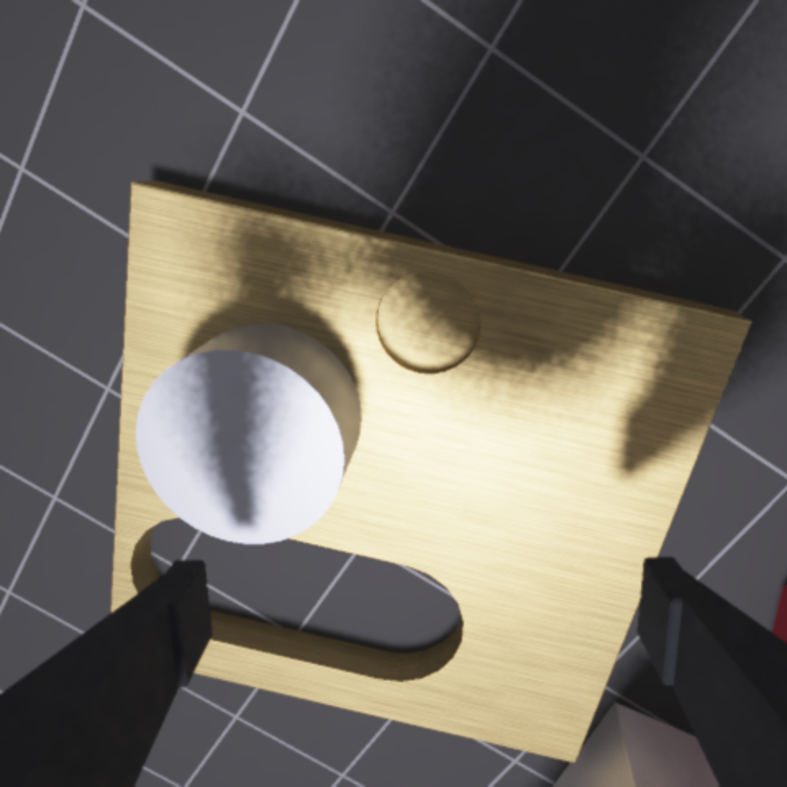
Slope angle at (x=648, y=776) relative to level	90 deg
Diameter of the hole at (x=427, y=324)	3 cm
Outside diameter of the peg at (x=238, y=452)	5 cm
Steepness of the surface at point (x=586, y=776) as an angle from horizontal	90 deg
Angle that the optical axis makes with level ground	69 deg
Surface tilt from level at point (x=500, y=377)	0 deg
